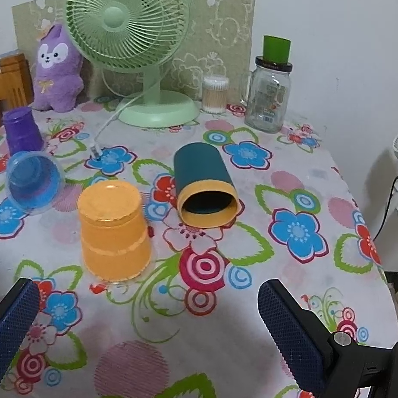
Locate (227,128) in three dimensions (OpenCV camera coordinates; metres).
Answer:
(0.059, -0.135, 0.502)

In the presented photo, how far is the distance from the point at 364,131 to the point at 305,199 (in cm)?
46.5

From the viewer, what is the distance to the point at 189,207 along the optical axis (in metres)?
0.31

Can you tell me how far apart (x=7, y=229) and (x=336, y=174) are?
0.51m

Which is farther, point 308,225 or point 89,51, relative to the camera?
point 89,51

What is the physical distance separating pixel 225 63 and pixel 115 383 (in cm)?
61.6

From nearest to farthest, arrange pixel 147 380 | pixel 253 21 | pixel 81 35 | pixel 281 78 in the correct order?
pixel 147 380 < pixel 81 35 < pixel 281 78 < pixel 253 21

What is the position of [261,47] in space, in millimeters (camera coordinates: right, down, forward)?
(159, -342, 528)

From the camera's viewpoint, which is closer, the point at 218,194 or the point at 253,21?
the point at 218,194

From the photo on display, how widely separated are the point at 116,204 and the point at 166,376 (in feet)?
0.47

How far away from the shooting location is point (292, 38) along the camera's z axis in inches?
19.94

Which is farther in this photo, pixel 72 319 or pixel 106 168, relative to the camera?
pixel 106 168

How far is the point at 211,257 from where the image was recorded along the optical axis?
26.9 centimetres

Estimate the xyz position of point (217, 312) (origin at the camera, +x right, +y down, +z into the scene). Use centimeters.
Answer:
(2.0, 10.0, 22.3)

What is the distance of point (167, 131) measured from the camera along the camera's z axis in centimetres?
46.8

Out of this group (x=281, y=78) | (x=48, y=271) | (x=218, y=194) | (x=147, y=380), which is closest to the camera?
(x=147, y=380)

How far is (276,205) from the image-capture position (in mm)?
342

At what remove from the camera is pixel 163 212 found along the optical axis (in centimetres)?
31.2

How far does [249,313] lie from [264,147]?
1.031 feet

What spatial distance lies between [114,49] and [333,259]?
1.404ft

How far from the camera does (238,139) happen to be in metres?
0.47

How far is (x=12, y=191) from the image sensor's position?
0.861 feet

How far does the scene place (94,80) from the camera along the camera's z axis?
0.58 m
